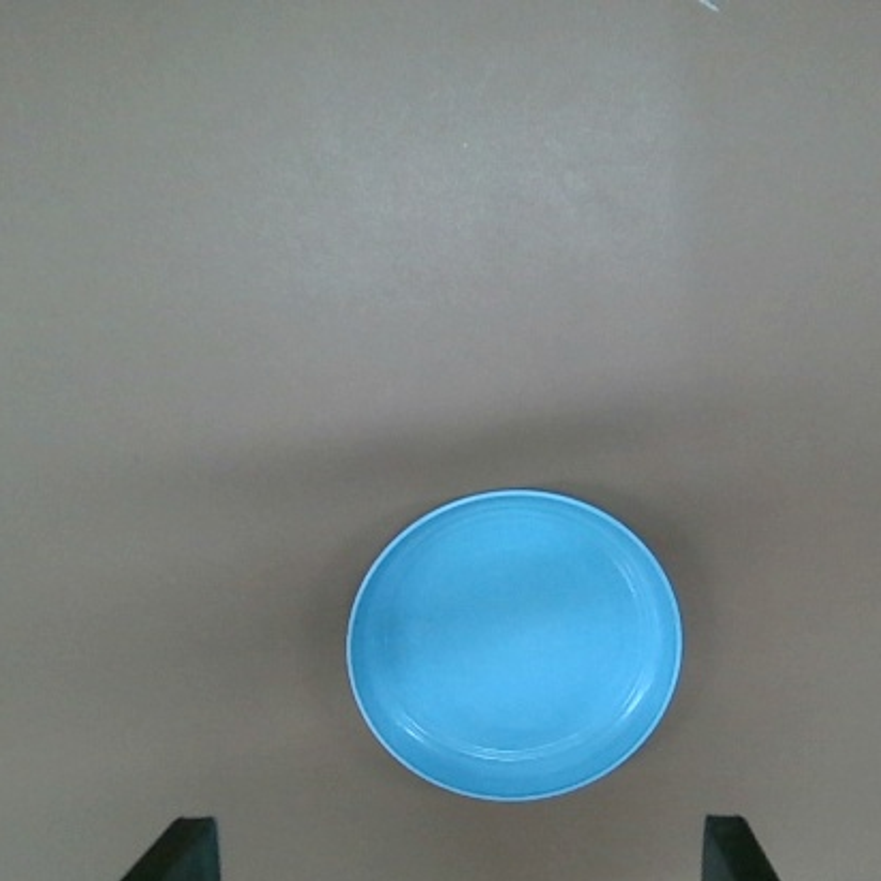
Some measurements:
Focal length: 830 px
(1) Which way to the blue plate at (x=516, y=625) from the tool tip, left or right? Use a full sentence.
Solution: With respect to the fingers, the blue plate at (x=516, y=625) is located on the right.
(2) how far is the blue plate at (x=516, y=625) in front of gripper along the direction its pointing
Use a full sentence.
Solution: The blue plate at (x=516, y=625) lies ahead of the gripper tips, along the gripper axis, by 343 mm.
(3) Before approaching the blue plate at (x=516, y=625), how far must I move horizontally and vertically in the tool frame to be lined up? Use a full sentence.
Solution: In the gripper's frame, pointing the fingers straight at the blue plate at (x=516, y=625) calls for a shift of 10 mm right and 31 mm down.
